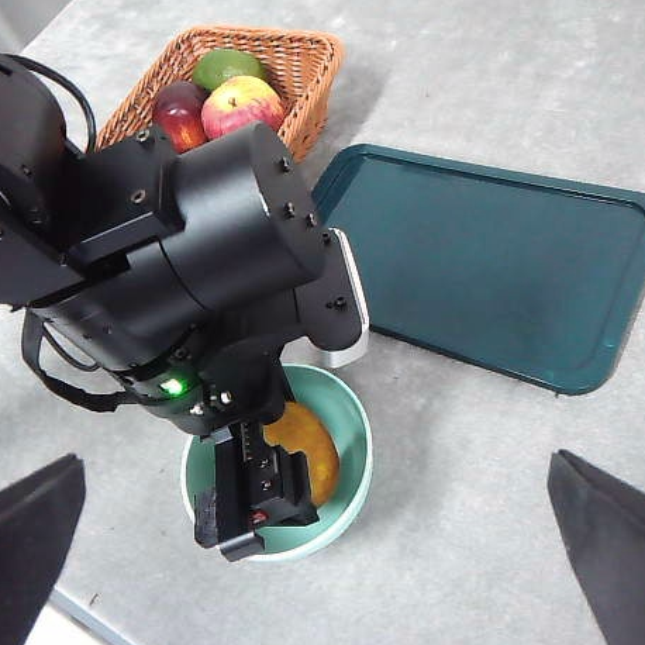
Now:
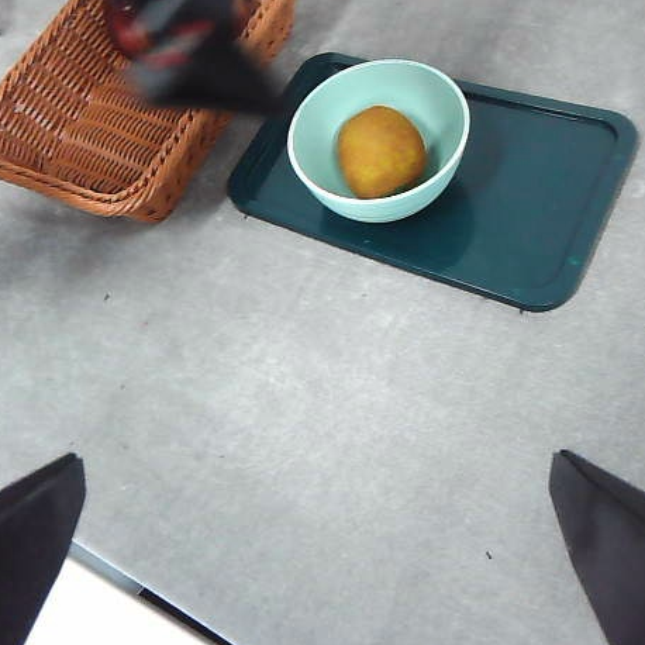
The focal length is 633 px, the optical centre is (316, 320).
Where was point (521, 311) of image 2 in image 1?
[556, 395]
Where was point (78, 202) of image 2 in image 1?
hidden
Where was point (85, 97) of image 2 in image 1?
hidden
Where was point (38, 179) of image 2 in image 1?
hidden
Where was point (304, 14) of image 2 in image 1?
[338, 108]
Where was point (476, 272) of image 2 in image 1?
[509, 354]
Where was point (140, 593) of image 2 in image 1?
out of view
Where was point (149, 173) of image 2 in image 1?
hidden
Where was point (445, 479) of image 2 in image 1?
[483, 572]
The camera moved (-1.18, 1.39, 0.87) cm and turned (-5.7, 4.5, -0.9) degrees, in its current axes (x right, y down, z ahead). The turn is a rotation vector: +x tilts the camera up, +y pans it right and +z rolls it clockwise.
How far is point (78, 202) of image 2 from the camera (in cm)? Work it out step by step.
Match in image 1: hidden, so can't triangulate
Estimated depth ≈ 45.7 cm
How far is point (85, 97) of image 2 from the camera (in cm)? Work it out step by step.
Match in image 1: hidden, so can't triangulate
Estimated depth ≈ 57.7 cm
